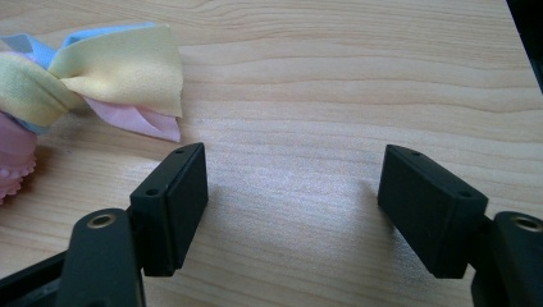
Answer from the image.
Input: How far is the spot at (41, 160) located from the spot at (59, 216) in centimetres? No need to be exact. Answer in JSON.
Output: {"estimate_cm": 3}
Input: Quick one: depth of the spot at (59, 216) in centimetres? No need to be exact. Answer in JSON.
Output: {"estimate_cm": 10}
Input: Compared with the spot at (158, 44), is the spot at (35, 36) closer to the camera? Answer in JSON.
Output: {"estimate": false}
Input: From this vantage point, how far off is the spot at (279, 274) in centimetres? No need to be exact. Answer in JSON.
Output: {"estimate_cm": 9}
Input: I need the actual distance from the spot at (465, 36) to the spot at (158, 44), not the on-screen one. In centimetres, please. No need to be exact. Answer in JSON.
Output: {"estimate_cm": 15}
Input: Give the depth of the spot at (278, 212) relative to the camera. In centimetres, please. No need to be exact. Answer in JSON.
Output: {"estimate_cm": 10}
